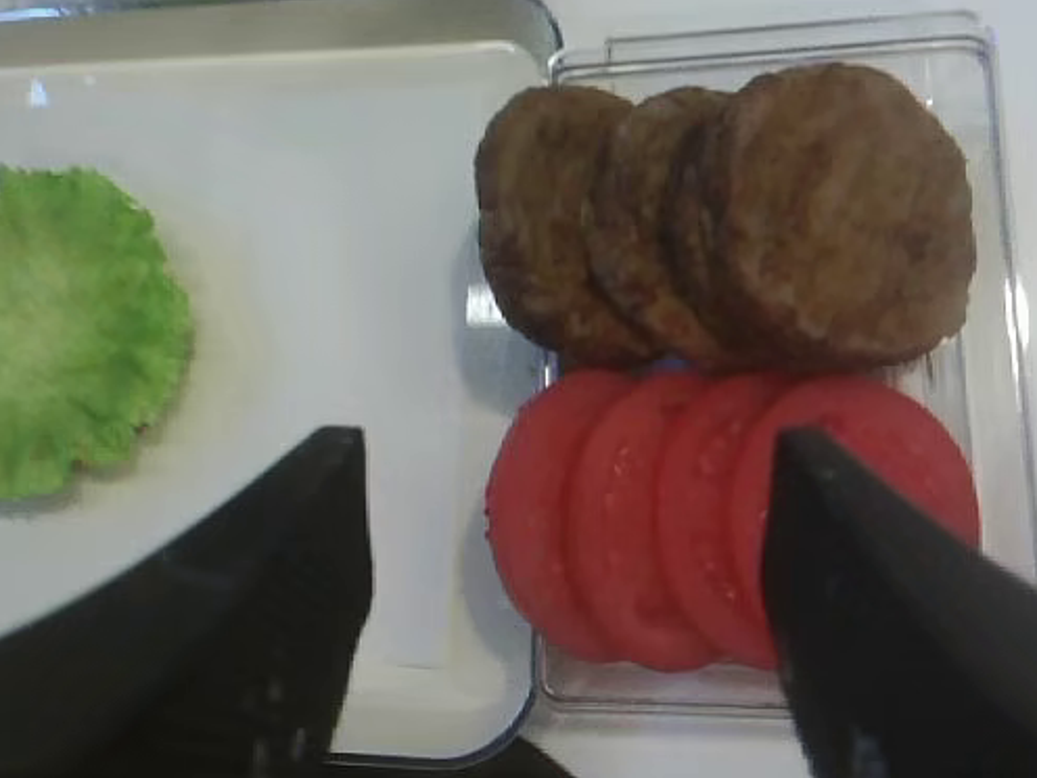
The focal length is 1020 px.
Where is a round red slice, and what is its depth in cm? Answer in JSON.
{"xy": [613, 488], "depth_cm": 28.2}
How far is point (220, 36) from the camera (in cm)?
38.6
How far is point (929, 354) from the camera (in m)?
0.319
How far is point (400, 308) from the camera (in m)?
0.355
